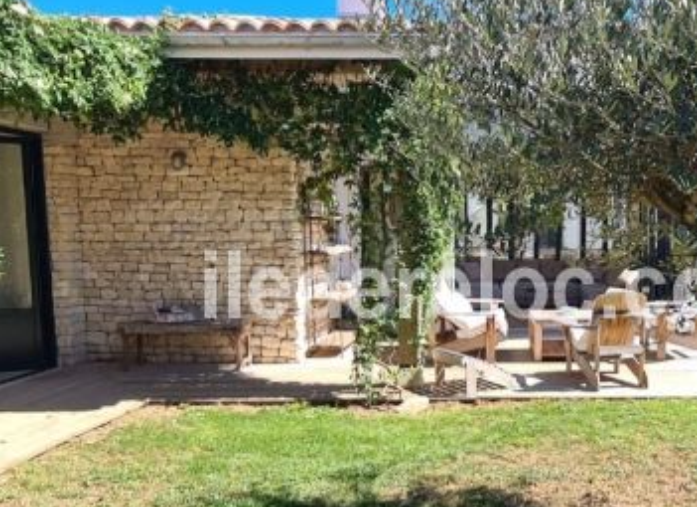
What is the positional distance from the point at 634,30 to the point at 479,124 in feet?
2.90

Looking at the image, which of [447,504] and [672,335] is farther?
[672,335]

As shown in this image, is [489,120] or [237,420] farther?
[237,420]

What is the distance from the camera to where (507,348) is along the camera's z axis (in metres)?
9.70

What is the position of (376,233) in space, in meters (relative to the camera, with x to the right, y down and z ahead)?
(0.35, -0.20, 7.63)

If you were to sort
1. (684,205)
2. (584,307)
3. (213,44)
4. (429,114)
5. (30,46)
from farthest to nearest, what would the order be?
(584,307)
(213,44)
(30,46)
(429,114)
(684,205)

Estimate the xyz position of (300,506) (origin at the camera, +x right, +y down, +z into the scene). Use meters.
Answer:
(-0.28, 1.69, 4.94)

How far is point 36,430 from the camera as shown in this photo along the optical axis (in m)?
7.14

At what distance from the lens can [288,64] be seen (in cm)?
836

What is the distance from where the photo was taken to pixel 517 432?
247 inches

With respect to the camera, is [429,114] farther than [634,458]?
No

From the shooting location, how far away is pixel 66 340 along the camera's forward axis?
33.1ft

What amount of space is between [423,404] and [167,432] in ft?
7.92

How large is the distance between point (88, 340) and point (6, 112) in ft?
9.72

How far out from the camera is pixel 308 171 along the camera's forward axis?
372 inches

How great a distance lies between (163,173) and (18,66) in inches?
123

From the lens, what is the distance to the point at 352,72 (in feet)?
27.4

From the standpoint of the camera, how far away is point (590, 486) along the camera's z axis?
4903 millimetres

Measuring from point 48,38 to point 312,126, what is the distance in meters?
2.61

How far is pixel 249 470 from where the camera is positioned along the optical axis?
5.73m

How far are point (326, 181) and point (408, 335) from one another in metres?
2.01

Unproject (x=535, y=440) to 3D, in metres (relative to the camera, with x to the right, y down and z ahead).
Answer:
(1.64, 1.63, 6.02)

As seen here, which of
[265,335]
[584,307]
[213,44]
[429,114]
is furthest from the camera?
[584,307]
